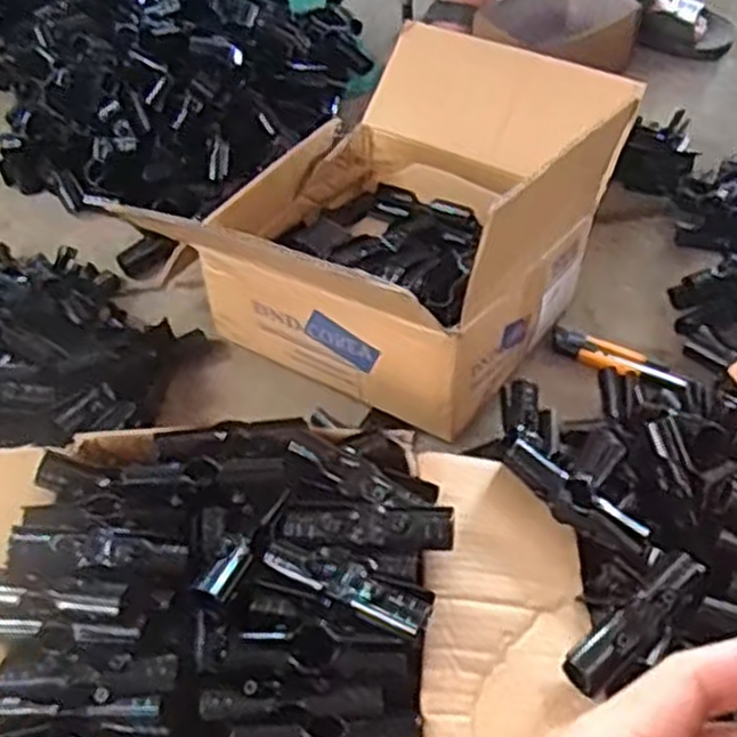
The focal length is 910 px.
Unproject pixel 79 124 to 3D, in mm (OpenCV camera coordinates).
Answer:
(-371, -313, 1159)

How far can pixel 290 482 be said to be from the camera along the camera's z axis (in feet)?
2.499

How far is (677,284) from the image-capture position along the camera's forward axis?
3.533 ft

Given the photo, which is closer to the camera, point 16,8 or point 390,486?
point 390,486

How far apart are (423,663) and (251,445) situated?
230mm

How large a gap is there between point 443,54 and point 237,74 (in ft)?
0.908

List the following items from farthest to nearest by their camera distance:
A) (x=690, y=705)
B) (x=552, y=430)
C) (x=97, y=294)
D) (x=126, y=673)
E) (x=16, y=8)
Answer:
(x=16, y=8) → (x=97, y=294) → (x=552, y=430) → (x=126, y=673) → (x=690, y=705)

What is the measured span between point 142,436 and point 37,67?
0.705 metres

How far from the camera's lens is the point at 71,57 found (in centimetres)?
121.6

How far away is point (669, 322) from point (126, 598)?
2.261 feet

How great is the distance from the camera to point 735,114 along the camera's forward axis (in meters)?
1.265

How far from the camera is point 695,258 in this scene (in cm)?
109.7

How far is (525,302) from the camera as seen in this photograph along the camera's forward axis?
893 mm

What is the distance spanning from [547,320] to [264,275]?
0.306 meters

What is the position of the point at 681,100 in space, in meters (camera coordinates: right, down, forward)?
(0.445, -0.380, 1.298)

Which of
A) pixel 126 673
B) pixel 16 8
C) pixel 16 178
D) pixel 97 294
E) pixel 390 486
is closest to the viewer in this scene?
pixel 126 673

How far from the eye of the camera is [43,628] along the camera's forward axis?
0.662 metres

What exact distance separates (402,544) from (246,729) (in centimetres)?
17.3

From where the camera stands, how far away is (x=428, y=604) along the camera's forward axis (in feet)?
2.164

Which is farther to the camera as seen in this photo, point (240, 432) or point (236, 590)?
point (240, 432)

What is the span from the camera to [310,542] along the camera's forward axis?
697 mm

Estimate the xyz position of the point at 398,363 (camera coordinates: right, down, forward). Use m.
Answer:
(0.029, -0.005, 0.864)

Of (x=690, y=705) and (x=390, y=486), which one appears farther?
(x=390, y=486)
